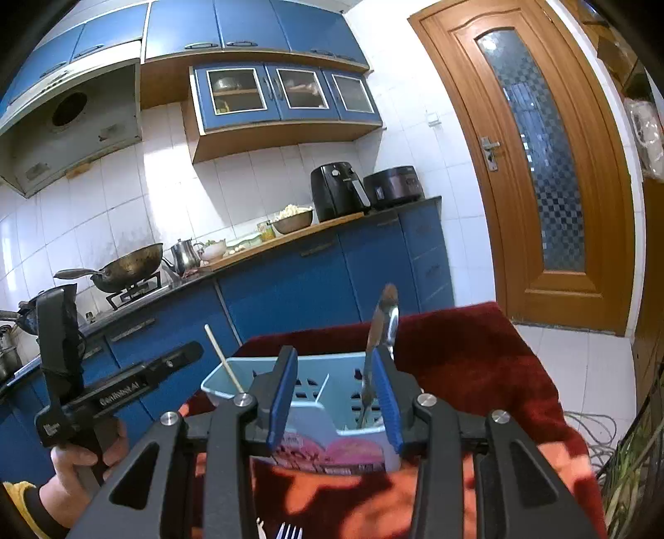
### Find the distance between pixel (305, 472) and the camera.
21.5 cm

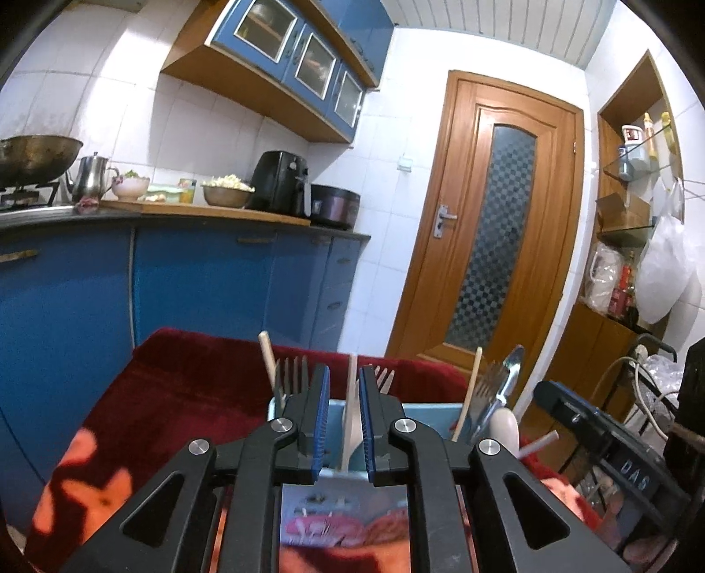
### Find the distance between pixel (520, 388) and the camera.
127.7 cm

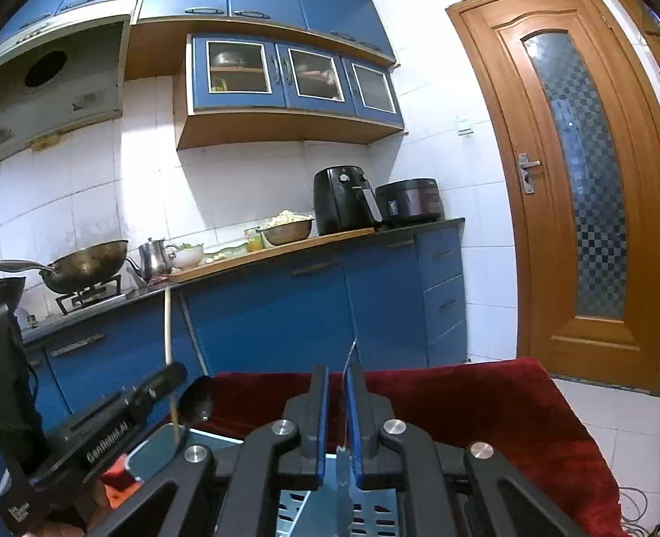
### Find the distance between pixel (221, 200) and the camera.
112.6 cm

